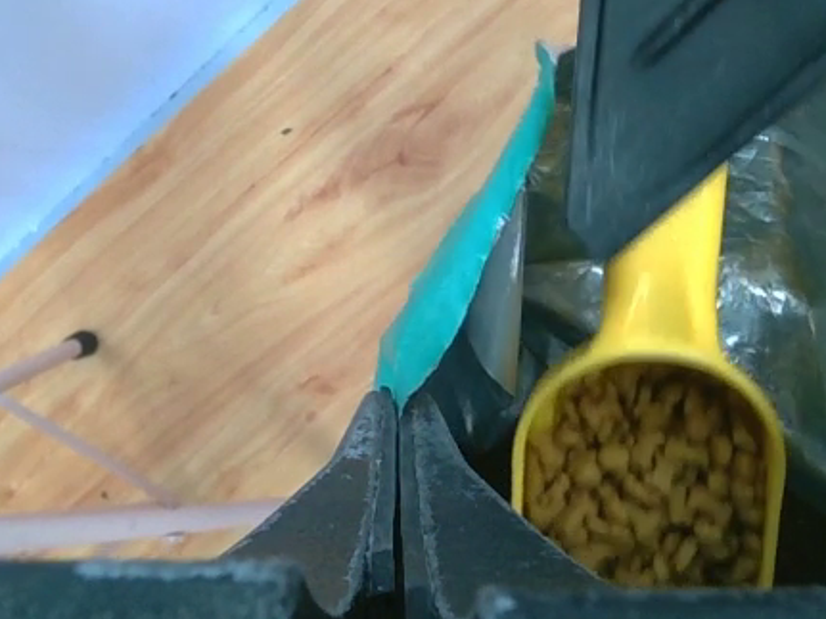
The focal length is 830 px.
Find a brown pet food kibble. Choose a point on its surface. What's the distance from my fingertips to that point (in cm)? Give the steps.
Where the fingertips would meet: pixel (399, 408), depth: about 14.9 cm
Brown pet food kibble: pixel (644, 474), depth: about 16.1 cm
Ahead = object depth - fingertip depth = 16.1 - 14.9 = 1.2 cm
Right of the fingertips: about 4.8 cm
Down from the fingertips: about 1.4 cm
Straight-line distance = sqrt(ahead^2 + right^2 + down^2) = sqrt(1.2^2 + 4.8^2 + 1.4^2) = 5.1 cm
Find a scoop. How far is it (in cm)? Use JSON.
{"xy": [660, 322], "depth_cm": 15.7}
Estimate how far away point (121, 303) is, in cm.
61.2
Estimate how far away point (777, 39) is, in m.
0.139
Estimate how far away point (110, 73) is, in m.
0.592
